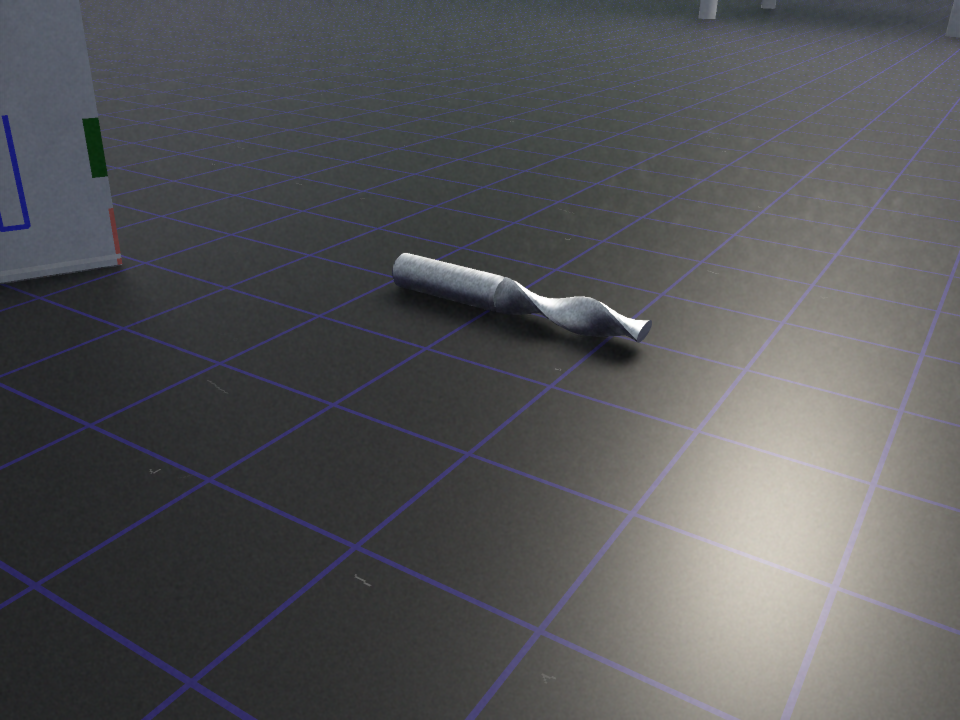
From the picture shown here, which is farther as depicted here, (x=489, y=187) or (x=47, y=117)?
(x=489, y=187)

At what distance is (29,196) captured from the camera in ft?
0.938

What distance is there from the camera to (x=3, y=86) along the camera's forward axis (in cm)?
27.0

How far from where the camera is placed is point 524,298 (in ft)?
0.889

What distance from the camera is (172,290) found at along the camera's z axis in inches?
11.48

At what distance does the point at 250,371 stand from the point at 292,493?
6.2 cm

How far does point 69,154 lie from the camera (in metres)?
0.288

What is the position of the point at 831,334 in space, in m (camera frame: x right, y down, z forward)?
(0.112, -0.008, 0.274)

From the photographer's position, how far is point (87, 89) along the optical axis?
0.928 ft

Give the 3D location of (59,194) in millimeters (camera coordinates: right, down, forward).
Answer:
(-143, -56, 291)

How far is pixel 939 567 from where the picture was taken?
0.172 meters

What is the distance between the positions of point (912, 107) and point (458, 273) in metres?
0.556

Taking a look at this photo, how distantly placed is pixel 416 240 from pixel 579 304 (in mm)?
104

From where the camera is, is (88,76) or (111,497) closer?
(111,497)

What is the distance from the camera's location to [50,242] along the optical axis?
0.295 metres

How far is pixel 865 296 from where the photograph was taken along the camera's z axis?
1.001ft

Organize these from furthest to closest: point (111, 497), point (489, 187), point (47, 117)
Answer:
point (489, 187) > point (47, 117) > point (111, 497)

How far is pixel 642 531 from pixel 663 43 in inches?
39.41

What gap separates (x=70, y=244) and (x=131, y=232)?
0.049m

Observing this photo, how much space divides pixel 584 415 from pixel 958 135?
493 millimetres

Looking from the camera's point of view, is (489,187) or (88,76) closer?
(88,76)

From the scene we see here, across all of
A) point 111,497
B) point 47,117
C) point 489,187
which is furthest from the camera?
point 489,187

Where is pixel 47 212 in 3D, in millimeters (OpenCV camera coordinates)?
(-147, -50, 291)
